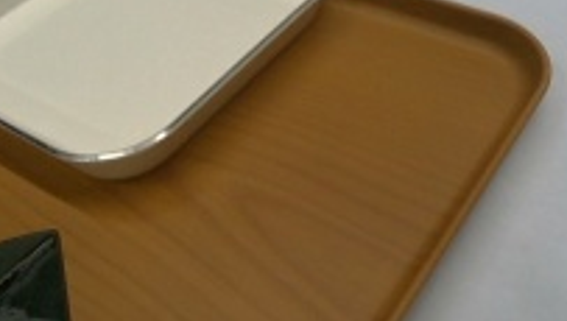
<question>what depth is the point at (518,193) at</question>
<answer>20.2 cm.</answer>
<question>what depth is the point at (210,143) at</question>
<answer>23.3 cm.</answer>
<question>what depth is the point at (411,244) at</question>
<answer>19.1 cm.</answer>
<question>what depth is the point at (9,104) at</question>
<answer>26.3 cm.</answer>
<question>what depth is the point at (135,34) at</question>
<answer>28.6 cm.</answer>
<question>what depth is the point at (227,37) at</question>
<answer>27.6 cm.</answer>
